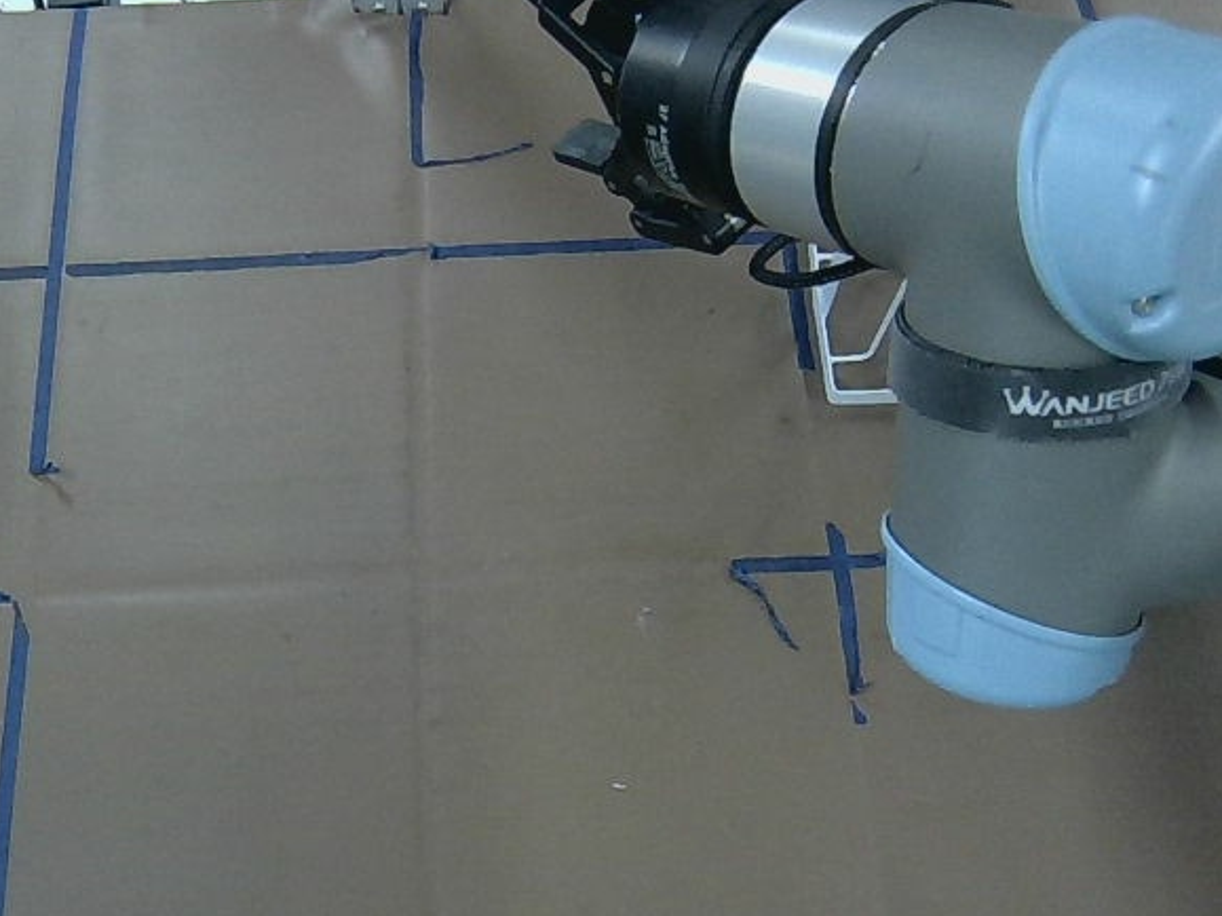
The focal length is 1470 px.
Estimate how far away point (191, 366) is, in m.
0.95
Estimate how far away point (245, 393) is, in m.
0.94
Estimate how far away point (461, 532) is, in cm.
89.7
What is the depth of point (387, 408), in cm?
93.7
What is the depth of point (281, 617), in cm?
87.7
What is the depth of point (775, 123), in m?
0.43
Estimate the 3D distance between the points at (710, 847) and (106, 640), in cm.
36.9
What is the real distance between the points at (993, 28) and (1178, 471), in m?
0.13
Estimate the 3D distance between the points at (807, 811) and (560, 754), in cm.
13.9
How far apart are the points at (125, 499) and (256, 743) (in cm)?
18.5
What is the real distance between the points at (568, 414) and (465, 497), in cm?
8.6
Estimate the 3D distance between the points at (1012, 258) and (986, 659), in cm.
12.6
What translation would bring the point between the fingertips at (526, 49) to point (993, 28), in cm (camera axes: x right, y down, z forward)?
10.4, 7.4, -21.3
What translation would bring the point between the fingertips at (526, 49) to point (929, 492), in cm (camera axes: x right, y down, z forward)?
10.1, 19.5, -17.5
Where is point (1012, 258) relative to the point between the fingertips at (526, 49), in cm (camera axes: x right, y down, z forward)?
10.2, 13.9, -23.0
